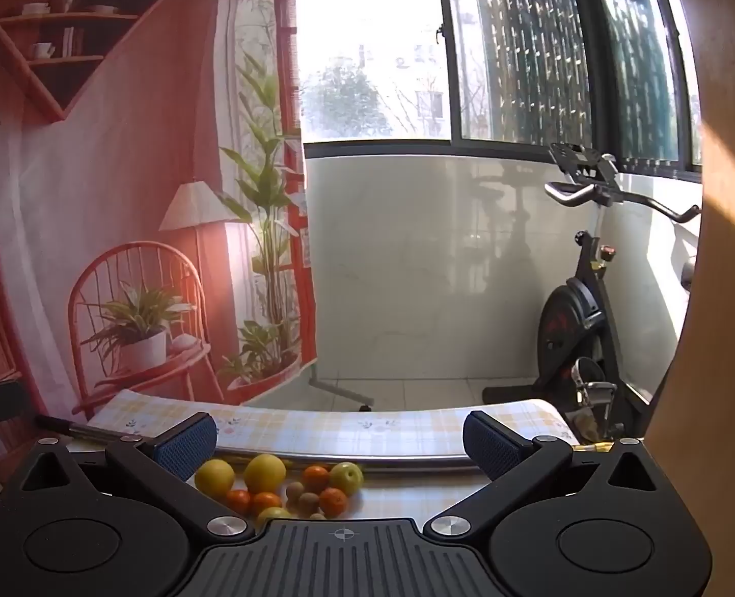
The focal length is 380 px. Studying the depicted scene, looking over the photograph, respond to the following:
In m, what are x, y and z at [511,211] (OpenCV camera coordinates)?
(0.602, -0.366, 1.479)

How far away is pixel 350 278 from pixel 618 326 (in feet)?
3.62

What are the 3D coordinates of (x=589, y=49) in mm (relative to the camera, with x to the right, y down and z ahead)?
(1073, -1197, 1285)

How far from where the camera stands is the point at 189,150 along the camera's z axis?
2.925 ft

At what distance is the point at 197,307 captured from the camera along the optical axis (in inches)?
39.42

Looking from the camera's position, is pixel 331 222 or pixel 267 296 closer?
pixel 267 296

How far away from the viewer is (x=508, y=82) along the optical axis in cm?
147.7

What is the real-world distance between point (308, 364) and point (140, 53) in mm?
1241

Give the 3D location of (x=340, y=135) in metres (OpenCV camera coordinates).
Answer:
(-0.108, -0.709, 1.546)

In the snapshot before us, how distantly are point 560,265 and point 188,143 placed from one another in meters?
1.49

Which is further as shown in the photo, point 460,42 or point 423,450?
point 460,42

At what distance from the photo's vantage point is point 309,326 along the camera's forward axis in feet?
4.76

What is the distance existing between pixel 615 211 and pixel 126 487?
5.401 feet

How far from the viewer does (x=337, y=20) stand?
1.35 m

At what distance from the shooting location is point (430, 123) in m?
1.50

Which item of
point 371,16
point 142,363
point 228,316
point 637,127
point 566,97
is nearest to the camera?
point 142,363

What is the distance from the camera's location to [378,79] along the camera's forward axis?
1444 mm

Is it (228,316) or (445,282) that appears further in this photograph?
(445,282)

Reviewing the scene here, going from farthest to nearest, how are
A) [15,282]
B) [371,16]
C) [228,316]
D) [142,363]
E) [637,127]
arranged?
[371,16] > [637,127] > [228,316] > [142,363] > [15,282]

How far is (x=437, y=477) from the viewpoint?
507 mm

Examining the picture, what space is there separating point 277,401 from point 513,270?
1.11 metres

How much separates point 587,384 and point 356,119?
4.383 feet

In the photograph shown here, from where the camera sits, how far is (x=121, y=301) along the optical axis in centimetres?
79.2
